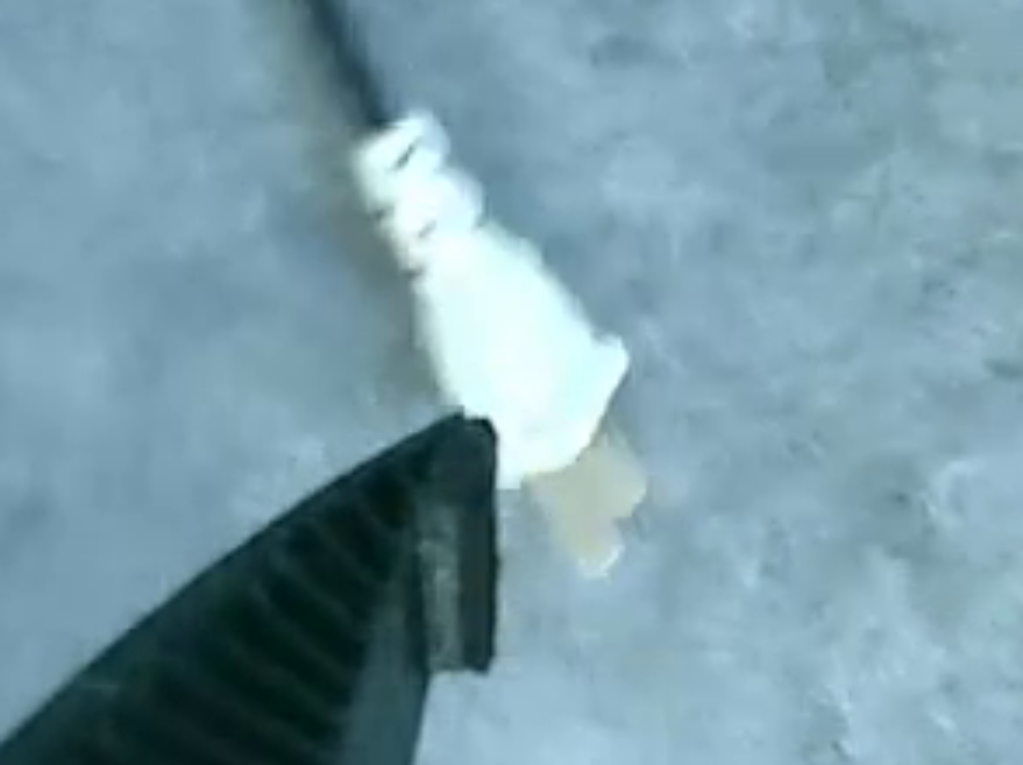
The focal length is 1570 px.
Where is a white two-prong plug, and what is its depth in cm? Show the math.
Position in the image: (497, 340)
Edge pixels: (441, 382), (571, 301)
Size in the image = √((571 − 441)² + (382 − 301)²) = 153 px
Physical size ≈ 1.7 cm
Depth = focal length × physical size ÷ size in the image = 1570 × 1.7 ÷ 153 = 17.4 cm
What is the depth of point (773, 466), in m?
0.19
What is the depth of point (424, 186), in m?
0.17
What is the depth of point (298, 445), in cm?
18.2
